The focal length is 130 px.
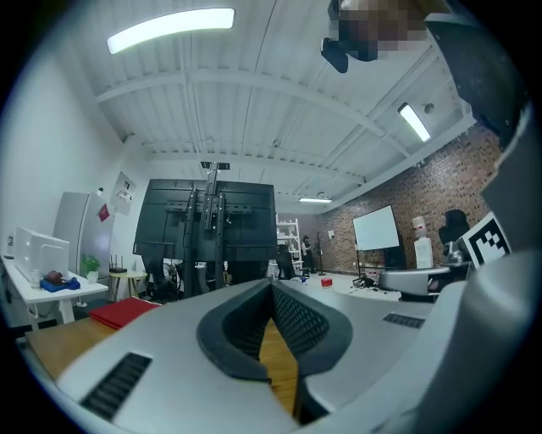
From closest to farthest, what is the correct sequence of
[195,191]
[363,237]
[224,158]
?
1. [195,191]
2. [224,158]
3. [363,237]

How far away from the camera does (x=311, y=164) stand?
120.23 inches

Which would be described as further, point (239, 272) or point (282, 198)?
point (282, 198)

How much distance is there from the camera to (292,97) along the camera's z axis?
4.799ft

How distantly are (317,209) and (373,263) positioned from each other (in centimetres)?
309.3

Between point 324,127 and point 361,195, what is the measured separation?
2861 millimetres

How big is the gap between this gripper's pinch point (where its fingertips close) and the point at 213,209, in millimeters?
963

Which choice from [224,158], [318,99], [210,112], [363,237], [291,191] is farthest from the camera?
[291,191]

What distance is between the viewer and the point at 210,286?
1688 millimetres

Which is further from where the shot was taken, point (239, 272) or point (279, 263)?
point (279, 263)

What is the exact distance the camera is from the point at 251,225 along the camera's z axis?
1.093 metres

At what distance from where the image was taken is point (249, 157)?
8.631 ft

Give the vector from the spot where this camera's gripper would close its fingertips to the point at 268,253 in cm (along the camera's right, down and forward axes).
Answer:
(-2.4, 27.5, 92.9)

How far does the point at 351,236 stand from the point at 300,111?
161.91 inches

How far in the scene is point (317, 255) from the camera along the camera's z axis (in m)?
5.249

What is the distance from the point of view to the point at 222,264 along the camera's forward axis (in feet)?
2.702

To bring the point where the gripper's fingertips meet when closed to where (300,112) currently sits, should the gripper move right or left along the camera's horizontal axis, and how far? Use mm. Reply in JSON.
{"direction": "right", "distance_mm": 459}

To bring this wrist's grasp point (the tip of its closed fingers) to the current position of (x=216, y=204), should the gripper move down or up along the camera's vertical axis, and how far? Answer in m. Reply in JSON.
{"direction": "up", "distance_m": 0.126}

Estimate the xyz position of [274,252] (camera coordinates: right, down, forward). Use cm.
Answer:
(3.4, 32.8, 106.1)

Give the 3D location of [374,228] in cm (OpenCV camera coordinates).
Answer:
(261.8, 37.1, 269.5)

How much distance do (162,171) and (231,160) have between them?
1.977m

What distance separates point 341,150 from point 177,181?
311.8 cm

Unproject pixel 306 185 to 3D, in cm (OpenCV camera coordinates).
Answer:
(118.6, -93.9, 405.1)

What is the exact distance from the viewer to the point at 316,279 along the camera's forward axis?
4.076 m

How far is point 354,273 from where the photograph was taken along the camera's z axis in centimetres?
365.7

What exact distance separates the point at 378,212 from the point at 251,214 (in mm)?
3197

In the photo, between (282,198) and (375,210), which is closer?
(375,210)
